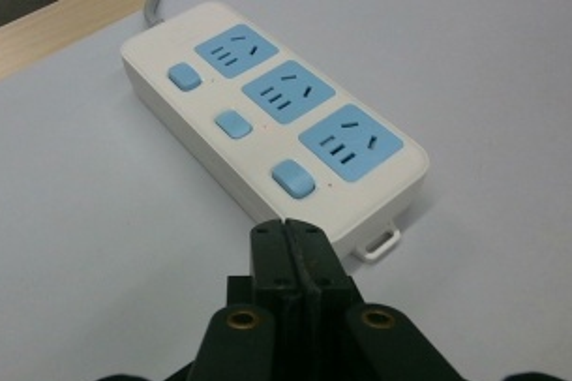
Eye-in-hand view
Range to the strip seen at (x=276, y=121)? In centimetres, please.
18.9
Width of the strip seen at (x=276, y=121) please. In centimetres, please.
7.7
